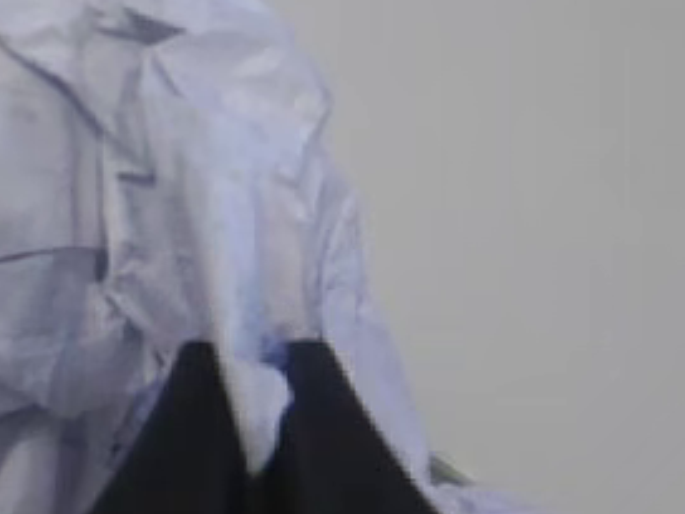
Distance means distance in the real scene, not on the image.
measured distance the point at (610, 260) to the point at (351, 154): 13 cm
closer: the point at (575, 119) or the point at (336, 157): The point at (336, 157)
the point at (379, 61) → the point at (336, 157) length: 8 cm
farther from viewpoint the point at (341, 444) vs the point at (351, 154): The point at (351, 154)
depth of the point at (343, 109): 56 cm
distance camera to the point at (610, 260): 58 cm
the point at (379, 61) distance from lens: 60 cm
